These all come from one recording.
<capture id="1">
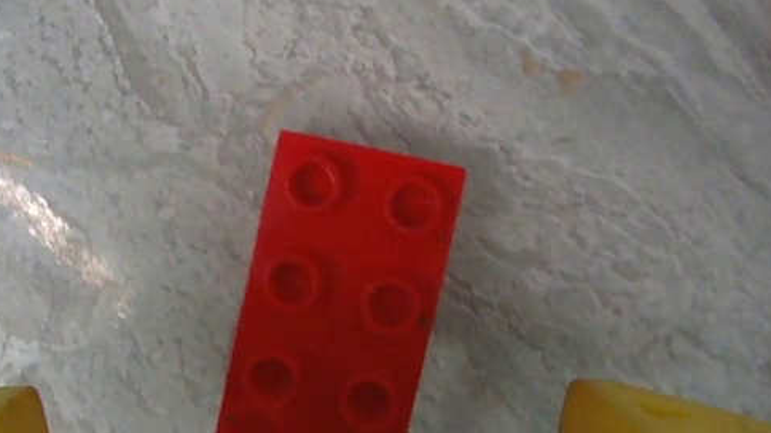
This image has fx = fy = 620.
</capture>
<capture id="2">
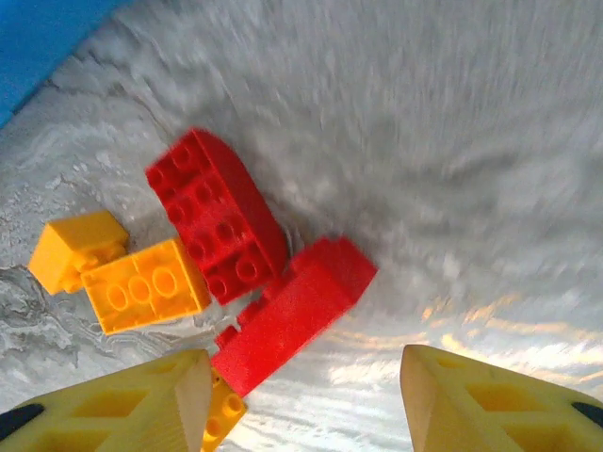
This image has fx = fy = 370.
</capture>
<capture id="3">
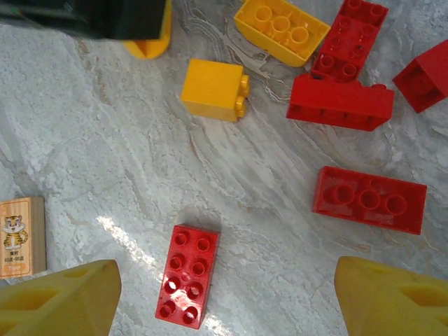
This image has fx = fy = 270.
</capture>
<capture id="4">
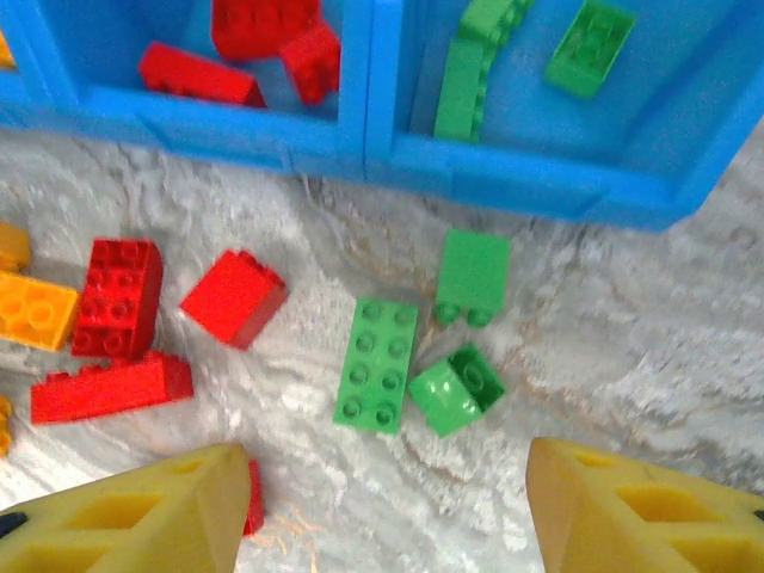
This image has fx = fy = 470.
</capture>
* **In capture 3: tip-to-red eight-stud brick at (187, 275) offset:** left: 3 cm / down: 7 cm / forward: 7 cm
